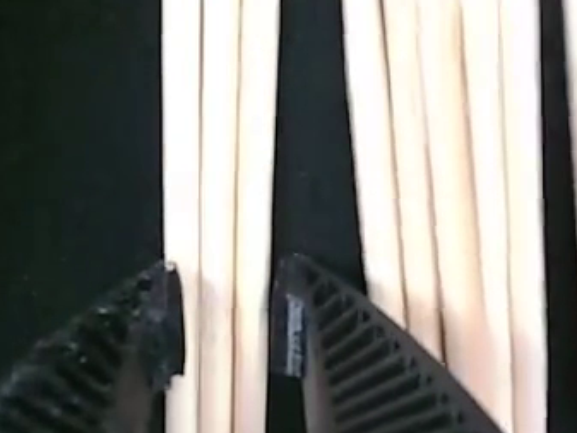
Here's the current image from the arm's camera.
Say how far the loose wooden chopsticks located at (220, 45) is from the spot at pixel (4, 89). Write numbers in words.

three centimetres

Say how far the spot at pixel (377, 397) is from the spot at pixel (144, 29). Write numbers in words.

six centimetres

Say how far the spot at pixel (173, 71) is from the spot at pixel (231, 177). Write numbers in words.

two centimetres

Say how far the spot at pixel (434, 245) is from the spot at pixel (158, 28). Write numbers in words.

six centimetres

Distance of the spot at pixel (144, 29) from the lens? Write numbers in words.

twelve centimetres

